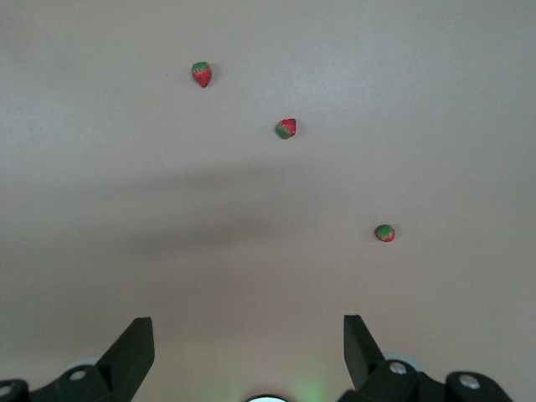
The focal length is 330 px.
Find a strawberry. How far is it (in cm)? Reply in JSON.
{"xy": [202, 73], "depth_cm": 52.4}
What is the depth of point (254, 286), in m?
0.641
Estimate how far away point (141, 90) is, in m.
0.556
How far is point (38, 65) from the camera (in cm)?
54.9
